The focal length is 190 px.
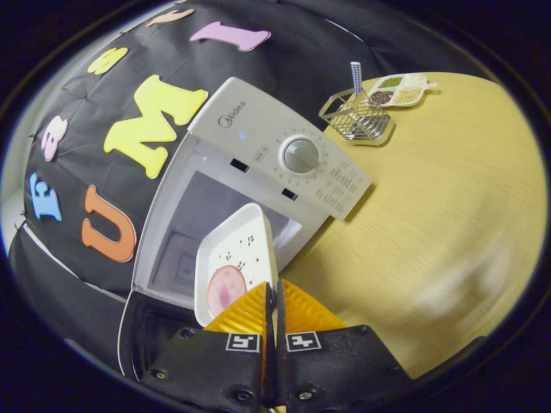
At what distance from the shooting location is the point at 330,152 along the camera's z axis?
0.203 m

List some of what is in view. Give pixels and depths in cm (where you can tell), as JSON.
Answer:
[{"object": "white microwave", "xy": [254, 129], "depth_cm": 16.8}, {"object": "wire basket", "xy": [357, 117]}, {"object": "white plate", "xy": [237, 252], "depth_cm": 21.6}, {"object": "table", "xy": [443, 201]}]

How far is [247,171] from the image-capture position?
0.219 m

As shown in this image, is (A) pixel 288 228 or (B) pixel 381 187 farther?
(A) pixel 288 228

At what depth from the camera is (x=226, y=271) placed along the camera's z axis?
211 mm

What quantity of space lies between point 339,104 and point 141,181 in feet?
2.509

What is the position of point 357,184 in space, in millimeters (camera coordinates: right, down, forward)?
(113, -35, 235)

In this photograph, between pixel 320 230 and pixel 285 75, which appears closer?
pixel 320 230

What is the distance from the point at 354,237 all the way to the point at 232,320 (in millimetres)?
212

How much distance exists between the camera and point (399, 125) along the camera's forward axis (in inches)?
9.82

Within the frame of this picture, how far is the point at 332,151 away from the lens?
20.2 centimetres

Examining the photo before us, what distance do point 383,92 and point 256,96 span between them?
34.1cm

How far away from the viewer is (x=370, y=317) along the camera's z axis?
154 mm

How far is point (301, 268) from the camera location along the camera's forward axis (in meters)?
0.293

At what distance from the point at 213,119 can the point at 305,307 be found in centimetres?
19.3

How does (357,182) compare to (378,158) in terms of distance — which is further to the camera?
(378,158)

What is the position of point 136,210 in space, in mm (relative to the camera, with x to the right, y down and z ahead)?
(-503, 14, 525)

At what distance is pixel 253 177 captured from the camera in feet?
0.737
